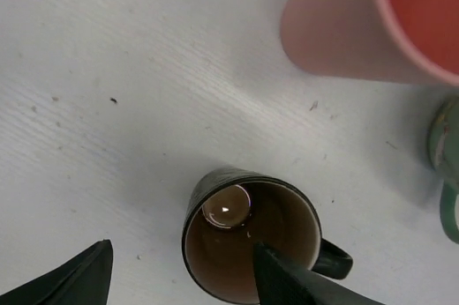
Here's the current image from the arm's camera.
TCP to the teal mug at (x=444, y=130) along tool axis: 0.086 m.
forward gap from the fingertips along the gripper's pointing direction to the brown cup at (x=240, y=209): 0.067 m.
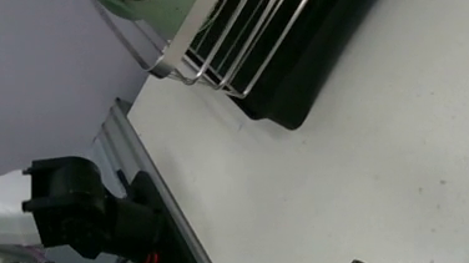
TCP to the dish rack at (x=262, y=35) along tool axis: 0.284 m.
